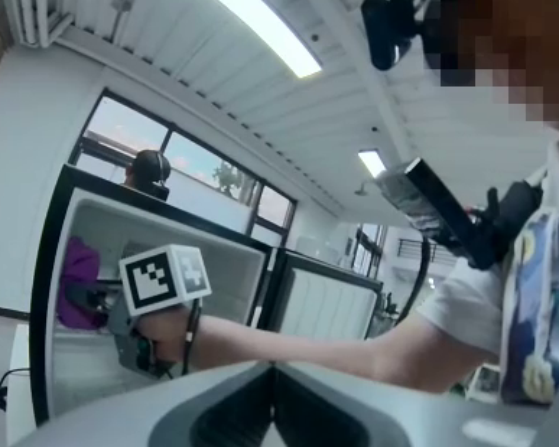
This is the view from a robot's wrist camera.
(1) Calculate the distance from the spot at pixel (457,180) to the spot at pixel (208,93). Answer in meters. Roughly is fine. Format: JSON
Solution: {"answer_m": 3.1}
(2) Calculate the distance from the spot at pixel (150,136) to the spot at pixel (397,271). Answer in meters. Roughly is fine. Format: JSON
Solution: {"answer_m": 4.6}
(3) Calculate the distance from the spot at pixel (150,110) to the spot at pixel (338,136). Answer in meters. Roughly is fine. Format: JSON
Solution: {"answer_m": 2.1}
(4) Depth of the spot at pixel (311,247) from the viewer, in meters? Roughly is fine. Format: JSON
Solution: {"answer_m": 3.7}
(5) Checking: how far is the spot at pixel (150,136) from my camera right now, in meters? Roughly is fine. Format: JSON
Solution: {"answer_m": 2.3}
(6) Is the spot at pixel (397,271) nearer to the camera than the spot at pixel (150,110), or the other way round? Format: JSON
Solution: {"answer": "spot at pixel (150,110)"}
